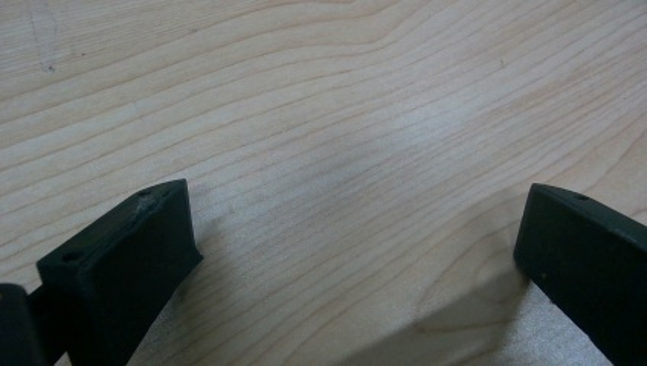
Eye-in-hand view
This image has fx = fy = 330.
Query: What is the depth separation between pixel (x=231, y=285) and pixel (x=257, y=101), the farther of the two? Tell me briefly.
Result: 26 mm more distance.
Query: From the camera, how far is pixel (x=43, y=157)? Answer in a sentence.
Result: Its depth is about 110 mm.
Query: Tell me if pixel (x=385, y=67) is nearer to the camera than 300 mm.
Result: Yep
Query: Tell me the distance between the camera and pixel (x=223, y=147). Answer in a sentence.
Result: I'd say 112 mm.
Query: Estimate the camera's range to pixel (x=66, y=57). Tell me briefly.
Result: About 128 mm.
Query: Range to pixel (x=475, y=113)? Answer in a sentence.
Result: That's 118 mm.
